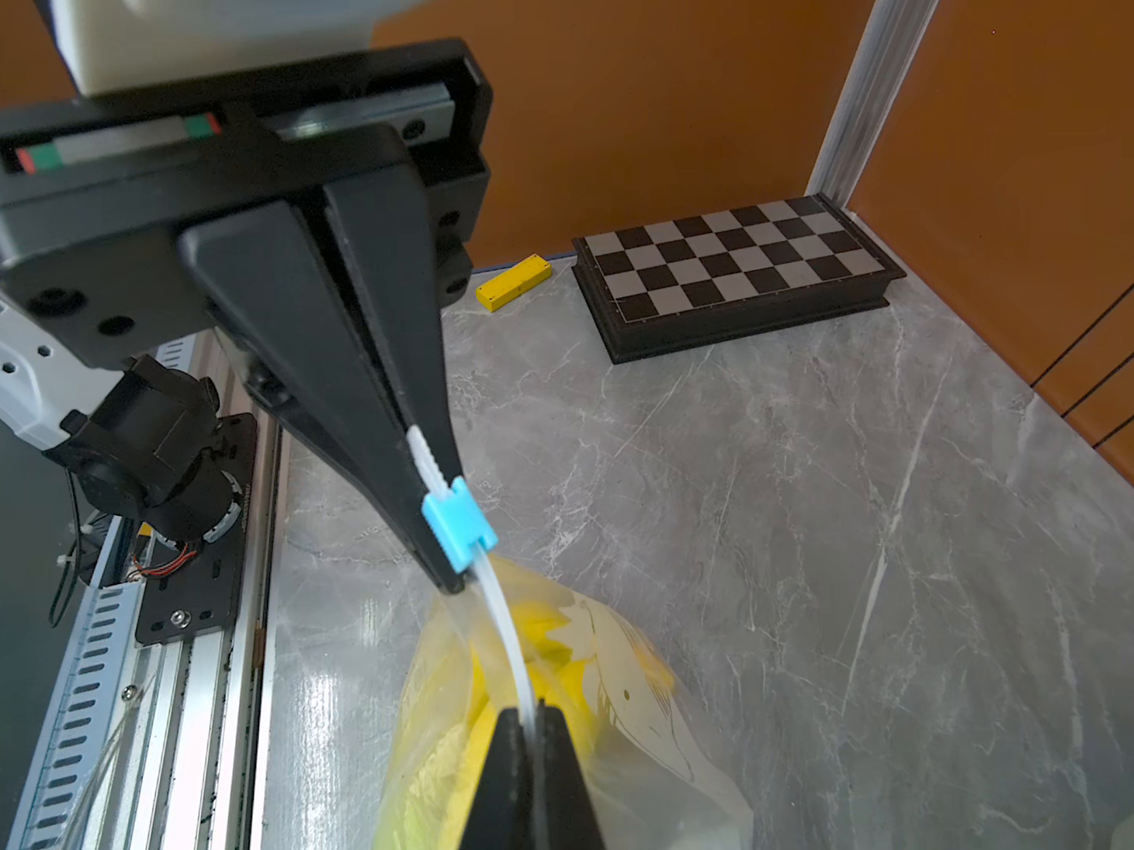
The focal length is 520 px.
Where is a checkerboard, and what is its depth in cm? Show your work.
Pixel: (706, 271)
Opposite edges: (587, 302), (872, 242)
Span in pixels = √((872 - 587)² + (302 - 242)²) = 291 px
Real span ≈ 32.2 cm
Depth = focal length × real span / span in pixels = 520 × 32.2 / 291 = 57.5 cm
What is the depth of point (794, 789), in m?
0.33
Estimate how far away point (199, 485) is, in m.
0.40
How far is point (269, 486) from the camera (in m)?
0.47
